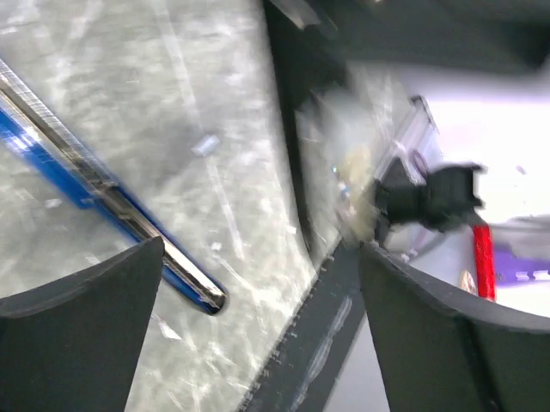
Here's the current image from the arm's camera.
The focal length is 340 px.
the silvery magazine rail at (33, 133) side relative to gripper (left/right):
left
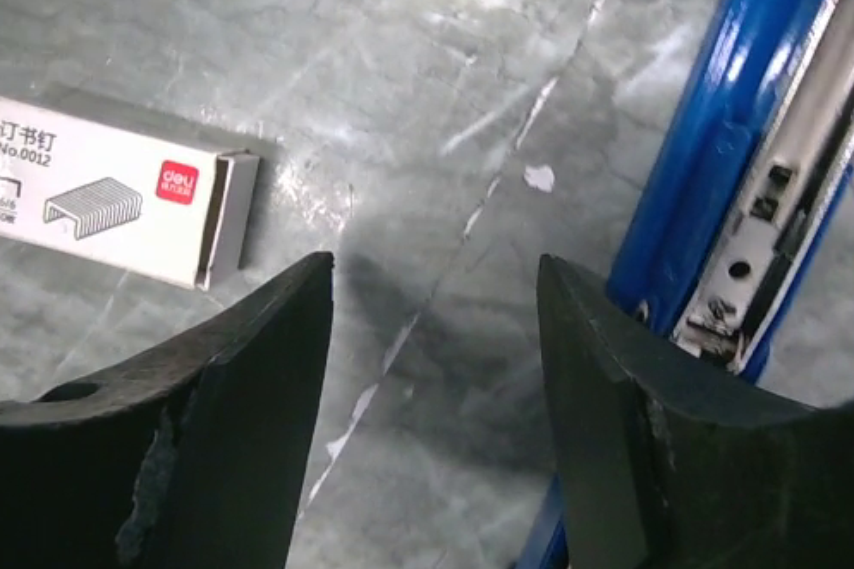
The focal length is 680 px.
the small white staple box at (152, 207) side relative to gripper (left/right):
left
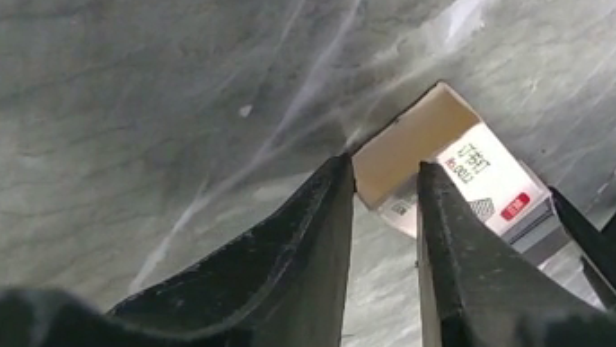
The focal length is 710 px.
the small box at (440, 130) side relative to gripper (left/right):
right
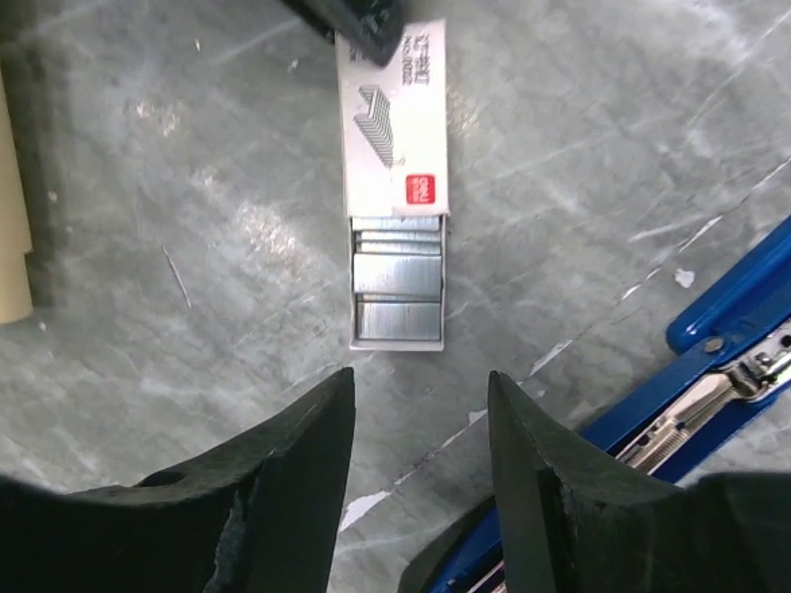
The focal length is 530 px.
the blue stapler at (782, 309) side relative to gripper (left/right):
right
